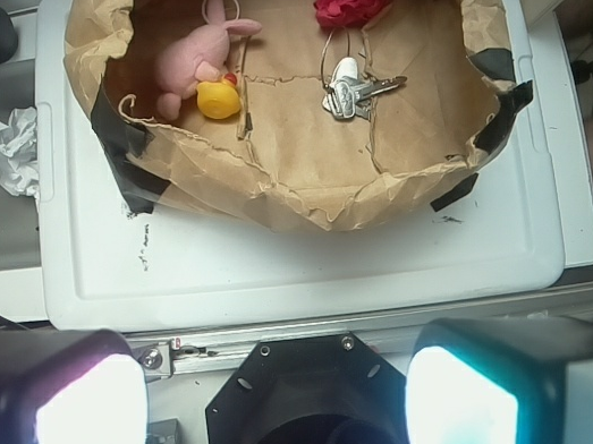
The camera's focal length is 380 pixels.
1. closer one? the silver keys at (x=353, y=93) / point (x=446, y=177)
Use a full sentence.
Between point (x=446, y=177) and the silver keys at (x=353, y=93), the nearer to the camera turns out to be point (x=446, y=177).
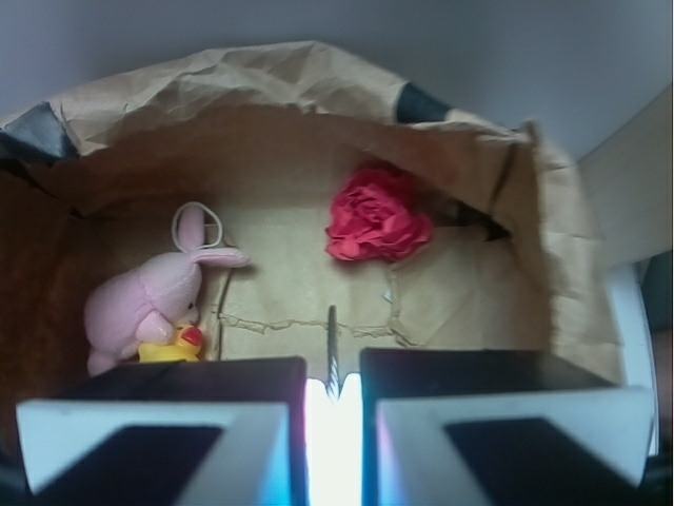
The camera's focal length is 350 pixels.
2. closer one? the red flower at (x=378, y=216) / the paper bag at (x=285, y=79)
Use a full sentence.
Between the paper bag at (x=285, y=79) and the red flower at (x=378, y=216), the nearer to the camera turns out to be the paper bag.
